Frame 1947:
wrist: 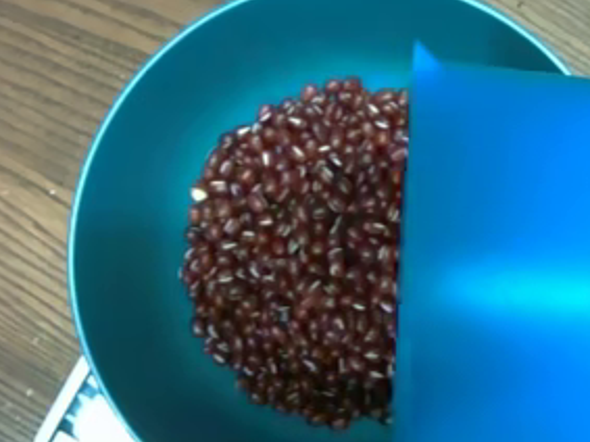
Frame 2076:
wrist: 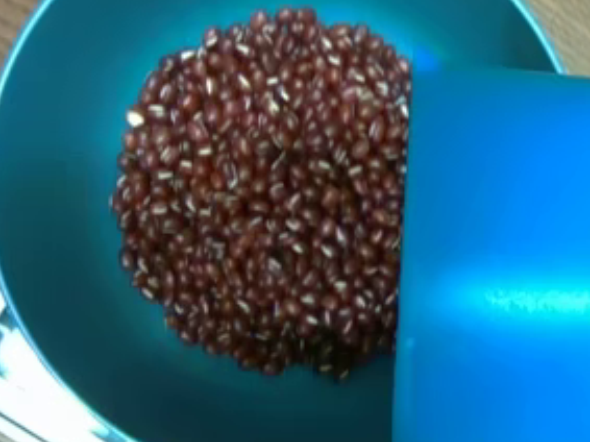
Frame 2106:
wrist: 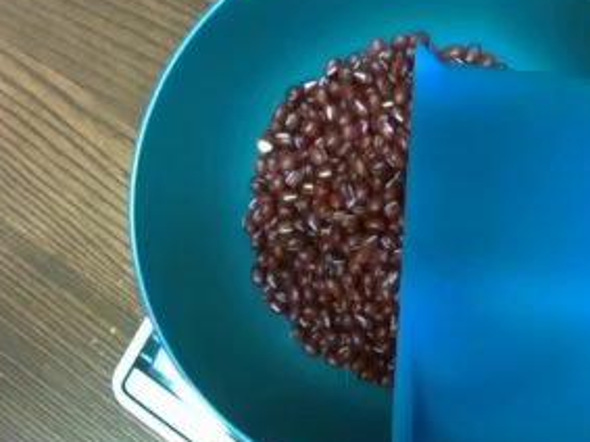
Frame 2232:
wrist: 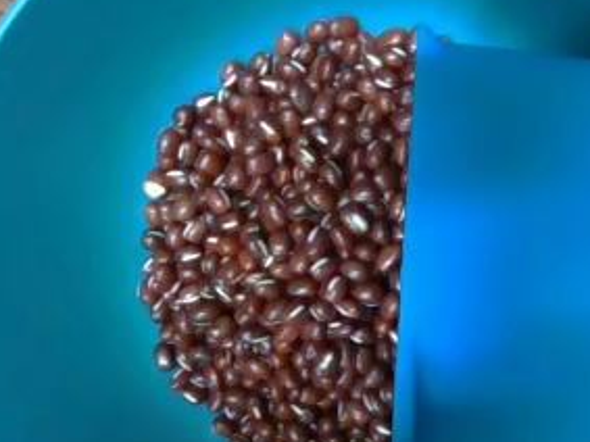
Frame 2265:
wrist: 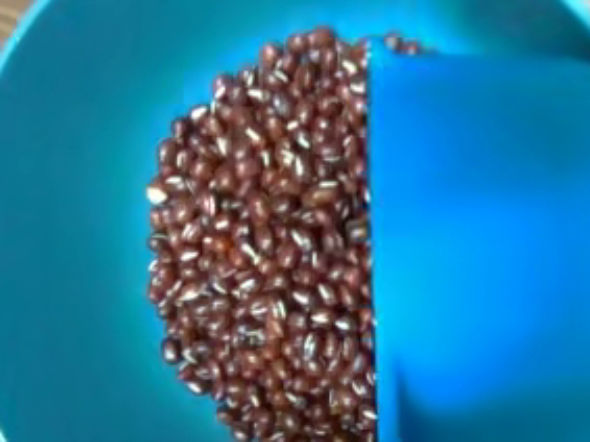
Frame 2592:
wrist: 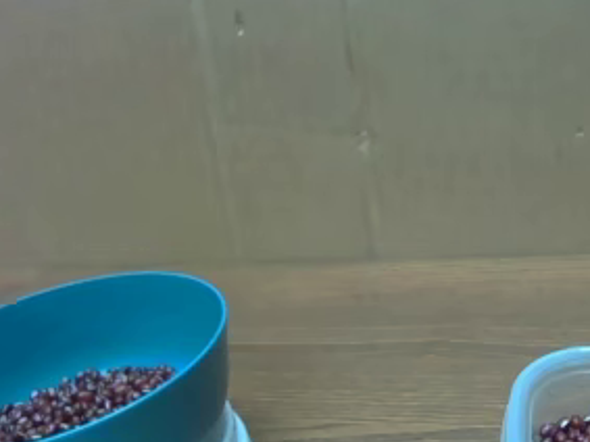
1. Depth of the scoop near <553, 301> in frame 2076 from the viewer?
The range from the camera to the scoop near <553, 301> in frame 2076 is 0.092 meters.
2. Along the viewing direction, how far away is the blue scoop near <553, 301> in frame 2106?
In camera coordinates, the blue scoop near <553, 301> in frame 2106 has a depth of 0.092 meters.
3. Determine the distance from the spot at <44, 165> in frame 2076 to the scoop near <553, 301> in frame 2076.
Going straight from the spot at <44, 165> in frame 2076 to the scoop near <553, 301> in frame 2076 covers 0.169 meters.
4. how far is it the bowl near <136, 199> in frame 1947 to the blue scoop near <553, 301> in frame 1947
The 3D distance between the bowl near <136, 199> in frame 1947 and the blue scoop near <553, 301> in frame 1947 comes to 0.165 meters.
